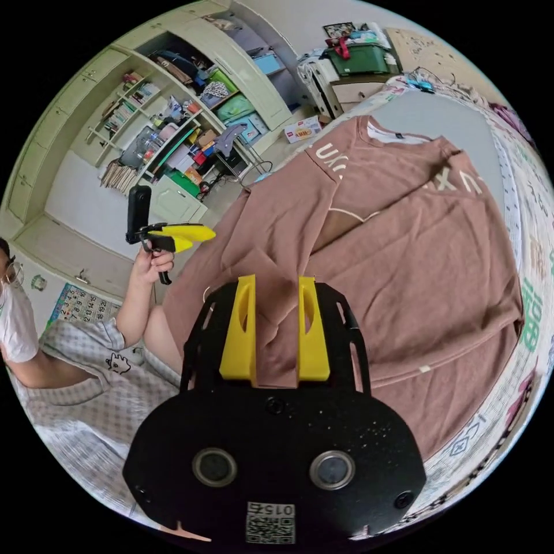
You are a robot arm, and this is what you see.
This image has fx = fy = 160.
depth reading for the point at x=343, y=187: 30.4 cm
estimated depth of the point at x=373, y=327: 18.4 cm
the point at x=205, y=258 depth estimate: 44.8 cm
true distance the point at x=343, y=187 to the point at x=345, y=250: 17.0 cm
